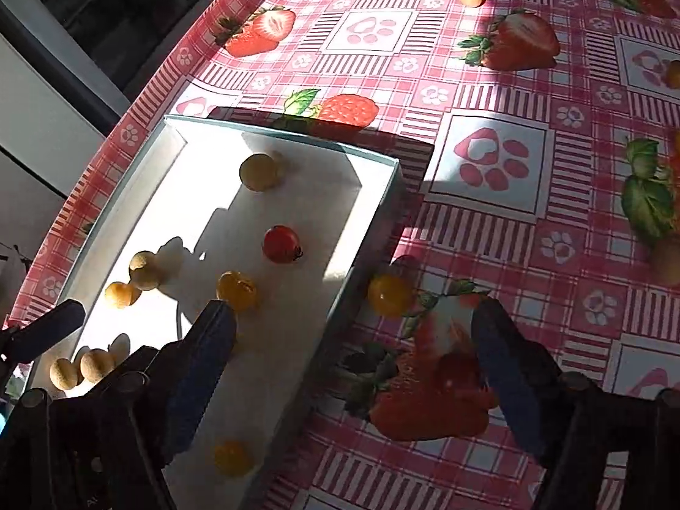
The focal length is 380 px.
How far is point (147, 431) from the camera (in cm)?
6.0
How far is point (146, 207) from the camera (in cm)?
27.7
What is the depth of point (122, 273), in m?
0.251
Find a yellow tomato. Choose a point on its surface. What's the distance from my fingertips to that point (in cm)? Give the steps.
Where the fingertips would meet: pixel (355, 311), depth ≈ 12.9 cm
Yellow tomato: pixel (390, 296), depth ≈ 17.5 cm
Ahead = object depth - fingertip depth = 17.5 - 12.9 = 4.6 cm
Right of the fingertips ≈ 1.7 cm
Down from the fingertips ≈ 0.6 cm
Straight-line distance = sqrt(ahead^2 + right^2 + down^2) = sqrt(4.6^2 + 1.7^2 + 0.6^2) = 4.9 cm
